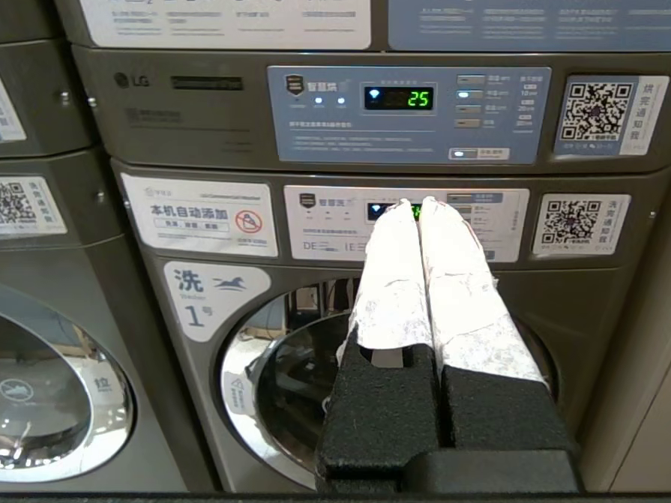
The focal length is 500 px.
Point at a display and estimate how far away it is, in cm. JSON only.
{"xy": [398, 97], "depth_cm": 50.2}
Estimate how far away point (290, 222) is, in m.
0.596
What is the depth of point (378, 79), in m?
0.491
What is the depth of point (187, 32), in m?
0.480
